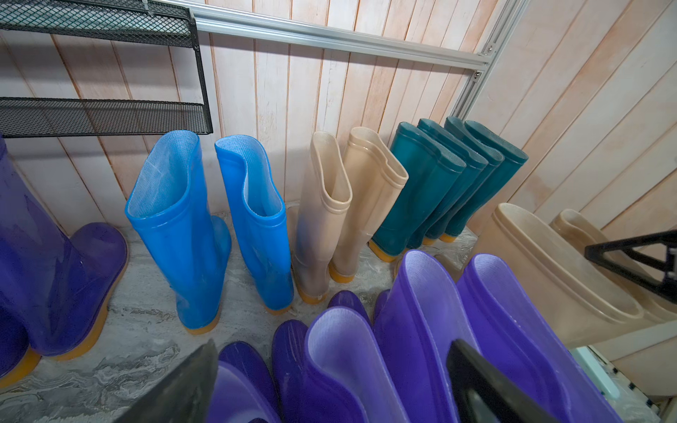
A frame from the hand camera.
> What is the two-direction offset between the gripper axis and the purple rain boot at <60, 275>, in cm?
Move 36 centimeters to the left and 12 centimeters down.
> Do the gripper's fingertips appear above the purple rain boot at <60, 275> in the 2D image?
No.
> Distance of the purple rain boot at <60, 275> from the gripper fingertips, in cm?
It measures 42 centimeters.
